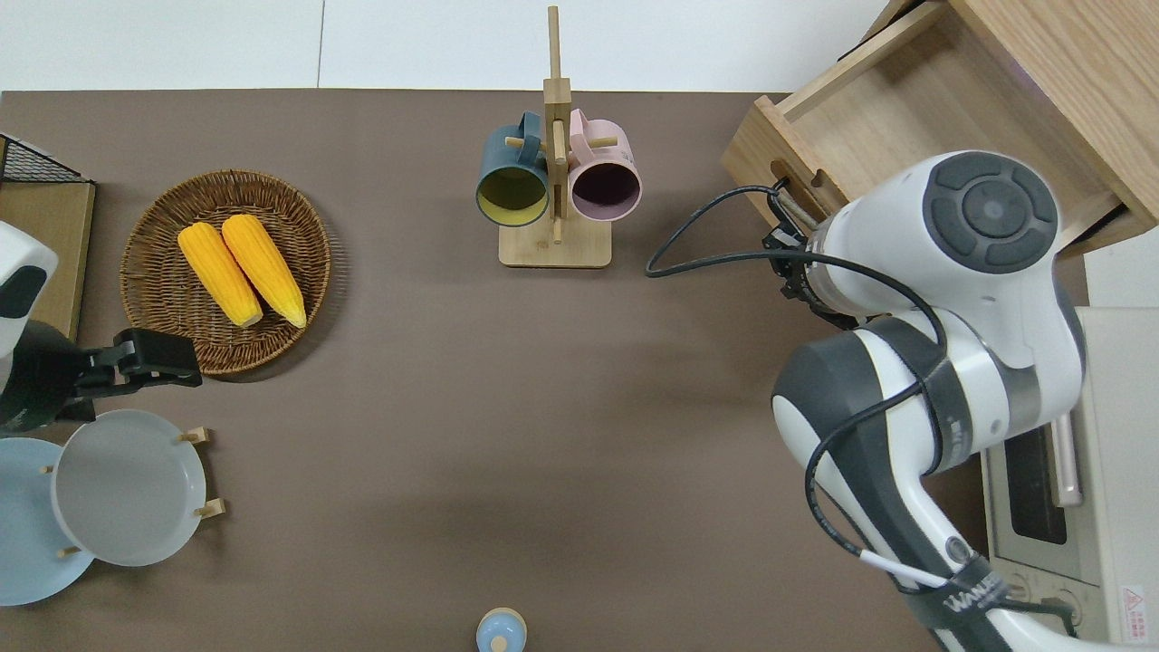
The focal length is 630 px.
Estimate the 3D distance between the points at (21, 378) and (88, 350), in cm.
5.6
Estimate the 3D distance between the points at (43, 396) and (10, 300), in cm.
7.3
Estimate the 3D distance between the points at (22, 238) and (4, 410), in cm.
10.3
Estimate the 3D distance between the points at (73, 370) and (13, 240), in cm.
9.8
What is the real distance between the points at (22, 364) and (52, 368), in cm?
2.1
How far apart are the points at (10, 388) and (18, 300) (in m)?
0.056
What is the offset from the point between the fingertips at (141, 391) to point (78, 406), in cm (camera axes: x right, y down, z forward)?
-4.1, 1.0, -1.5
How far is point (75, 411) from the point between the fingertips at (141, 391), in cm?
4.6
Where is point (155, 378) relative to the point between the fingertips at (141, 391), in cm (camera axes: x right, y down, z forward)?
4.8, -1.6, -5.4
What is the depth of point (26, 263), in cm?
34.3
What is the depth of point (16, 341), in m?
0.368
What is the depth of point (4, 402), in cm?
36.2
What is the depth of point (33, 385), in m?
0.375
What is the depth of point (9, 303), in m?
0.343
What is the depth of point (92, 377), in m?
0.422
